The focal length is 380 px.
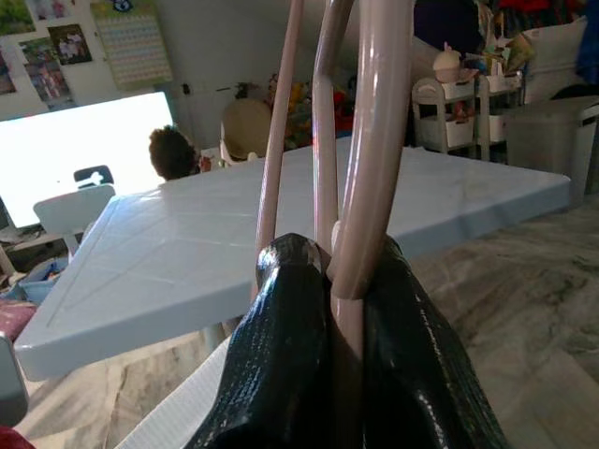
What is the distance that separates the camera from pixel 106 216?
900mm

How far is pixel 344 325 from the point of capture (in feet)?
0.22

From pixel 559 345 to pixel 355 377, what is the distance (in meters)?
1.37

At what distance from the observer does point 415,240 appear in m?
0.51

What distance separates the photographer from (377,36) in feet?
0.20

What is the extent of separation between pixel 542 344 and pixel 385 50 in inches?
54.00

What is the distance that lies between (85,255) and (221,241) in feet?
0.85

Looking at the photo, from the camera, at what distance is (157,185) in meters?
1.13

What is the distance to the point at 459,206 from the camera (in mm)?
537

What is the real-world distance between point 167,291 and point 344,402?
43.2cm

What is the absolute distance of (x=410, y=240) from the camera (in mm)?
506

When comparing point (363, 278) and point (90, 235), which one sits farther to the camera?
point (90, 235)

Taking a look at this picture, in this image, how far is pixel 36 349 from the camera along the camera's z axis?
0.40m

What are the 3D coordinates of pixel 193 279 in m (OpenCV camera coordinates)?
(-0.131, 0.074, 0.478)

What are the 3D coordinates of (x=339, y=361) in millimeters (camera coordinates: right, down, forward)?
(7, 24, 64)

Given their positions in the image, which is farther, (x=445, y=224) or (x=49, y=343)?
(x=445, y=224)

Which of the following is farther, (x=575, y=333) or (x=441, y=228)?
(x=575, y=333)

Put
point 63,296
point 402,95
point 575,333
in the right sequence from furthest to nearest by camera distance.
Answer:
point 575,333 → point 63,296 → point 402,95

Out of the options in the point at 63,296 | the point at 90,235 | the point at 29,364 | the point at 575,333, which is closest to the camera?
the point at 29,364

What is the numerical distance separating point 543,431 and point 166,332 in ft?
3.10

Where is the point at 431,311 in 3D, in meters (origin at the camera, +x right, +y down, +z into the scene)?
(0.023, 0.015, 0.064)

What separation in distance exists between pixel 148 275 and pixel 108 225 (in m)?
0.37

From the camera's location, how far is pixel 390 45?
6.1cm
